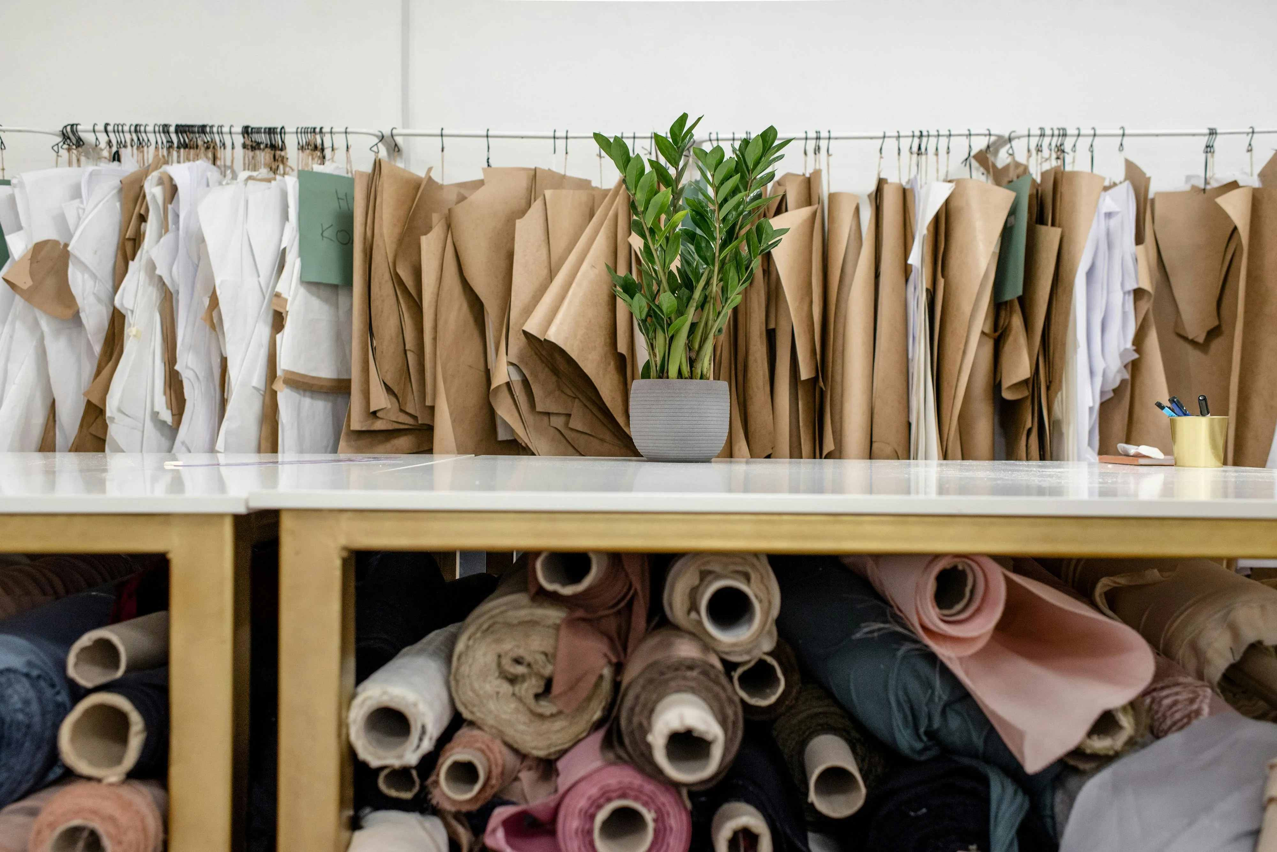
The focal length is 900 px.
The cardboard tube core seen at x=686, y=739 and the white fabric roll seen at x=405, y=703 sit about 0.9 feet from each other.
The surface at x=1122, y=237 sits 7.2 feet from the camera.
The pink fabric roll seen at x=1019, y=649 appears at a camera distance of 3.1 feet.
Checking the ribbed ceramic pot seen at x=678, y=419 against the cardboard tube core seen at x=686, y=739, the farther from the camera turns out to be the ribbed ceramic pot.
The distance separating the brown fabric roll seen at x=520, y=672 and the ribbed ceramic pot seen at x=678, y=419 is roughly 2.3 feet.
